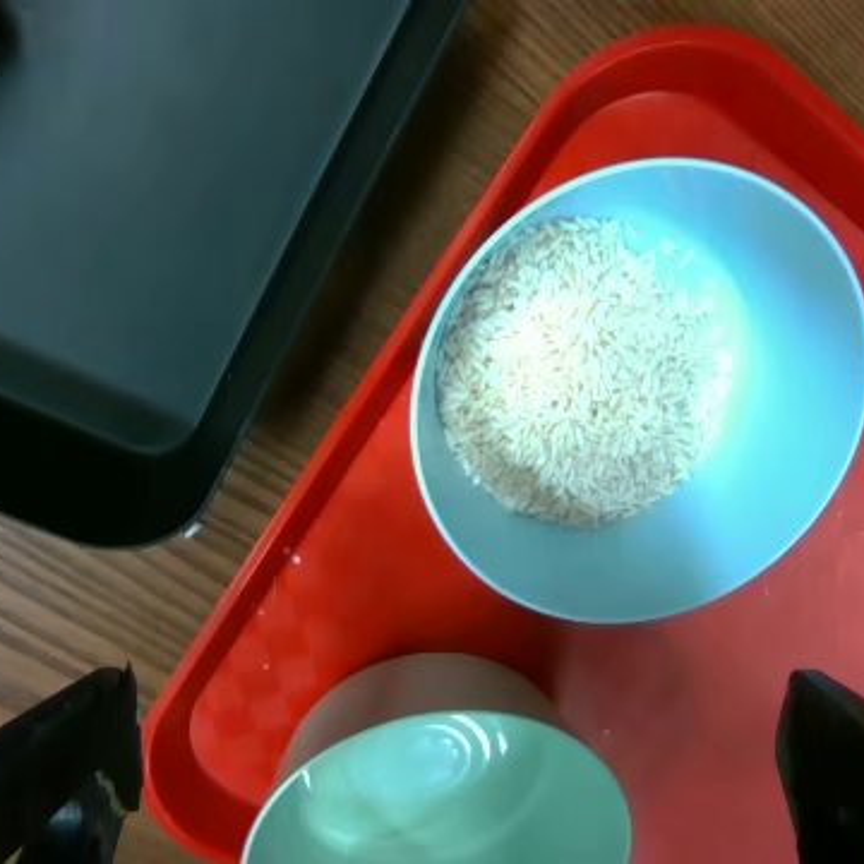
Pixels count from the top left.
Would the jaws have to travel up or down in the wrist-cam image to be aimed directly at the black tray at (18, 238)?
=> up
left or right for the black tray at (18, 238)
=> left
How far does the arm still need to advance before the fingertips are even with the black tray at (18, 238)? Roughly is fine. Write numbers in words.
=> thirteen centimetres
